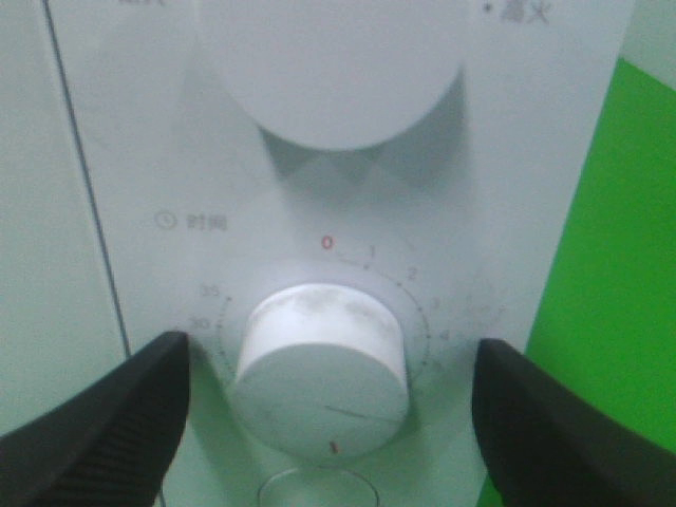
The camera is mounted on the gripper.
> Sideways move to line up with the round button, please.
My estimate is 0.6 cm left.
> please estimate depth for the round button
The depth is 15.1 cm.
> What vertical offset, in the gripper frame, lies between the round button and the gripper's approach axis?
Shift 5.0 cm down to line up.
